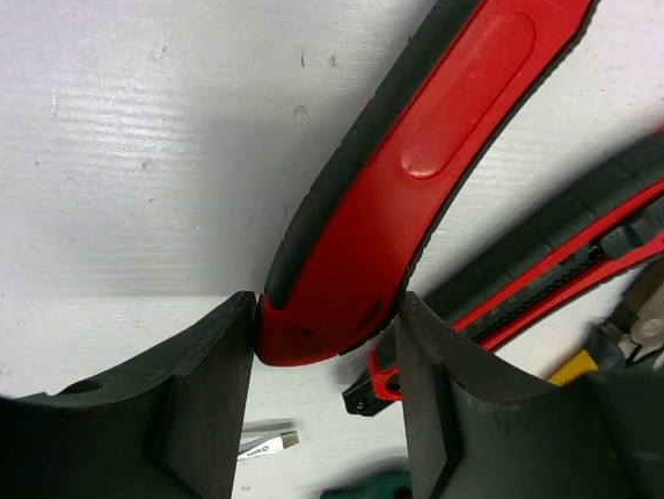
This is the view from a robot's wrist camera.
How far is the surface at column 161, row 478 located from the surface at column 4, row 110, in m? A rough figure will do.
approximately 0.10 m
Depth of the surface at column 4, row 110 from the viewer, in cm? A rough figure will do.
approximately 11 cm
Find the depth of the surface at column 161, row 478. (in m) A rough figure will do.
approximately 0.07 m
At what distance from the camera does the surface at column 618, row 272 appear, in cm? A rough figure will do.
approximately 15 cm
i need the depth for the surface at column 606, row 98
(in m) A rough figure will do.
approximately 0.13 m
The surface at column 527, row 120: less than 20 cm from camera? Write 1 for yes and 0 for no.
1
